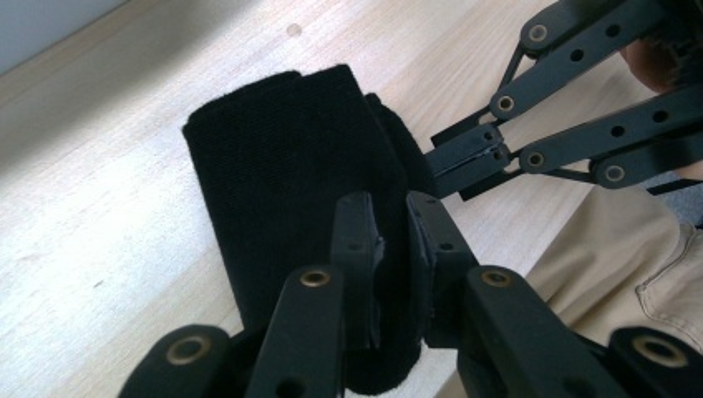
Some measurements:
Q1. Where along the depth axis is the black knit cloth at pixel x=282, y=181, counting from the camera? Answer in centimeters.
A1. Estimated at 10.0 centimeters.

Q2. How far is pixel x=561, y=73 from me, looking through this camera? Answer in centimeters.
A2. Maybe 11.8 centimeters.

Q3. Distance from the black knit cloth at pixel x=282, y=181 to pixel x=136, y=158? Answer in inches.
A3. My estimate is 2.6 inches.

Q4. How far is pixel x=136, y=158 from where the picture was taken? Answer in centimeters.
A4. Estimated at 13.0 centimeters.

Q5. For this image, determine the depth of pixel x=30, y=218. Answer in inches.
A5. The depth is 4.7 inches.

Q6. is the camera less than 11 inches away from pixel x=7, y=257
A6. yes

